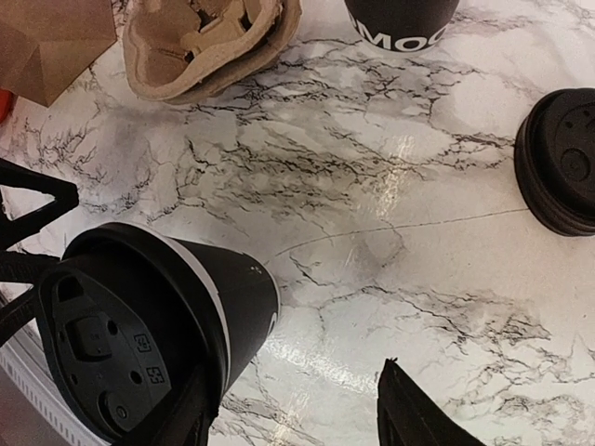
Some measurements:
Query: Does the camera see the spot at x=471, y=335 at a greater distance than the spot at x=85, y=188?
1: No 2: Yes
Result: 1
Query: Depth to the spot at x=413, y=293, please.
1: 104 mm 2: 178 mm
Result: 2
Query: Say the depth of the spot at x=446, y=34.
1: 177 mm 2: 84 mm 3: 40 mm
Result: 1
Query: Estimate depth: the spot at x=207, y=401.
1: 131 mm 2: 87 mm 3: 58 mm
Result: 2
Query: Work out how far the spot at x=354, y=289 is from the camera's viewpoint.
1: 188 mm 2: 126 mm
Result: 1
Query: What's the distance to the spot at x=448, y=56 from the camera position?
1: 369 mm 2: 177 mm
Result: 2
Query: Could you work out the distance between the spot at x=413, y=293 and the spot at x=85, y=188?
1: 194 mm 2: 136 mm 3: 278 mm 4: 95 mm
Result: 3
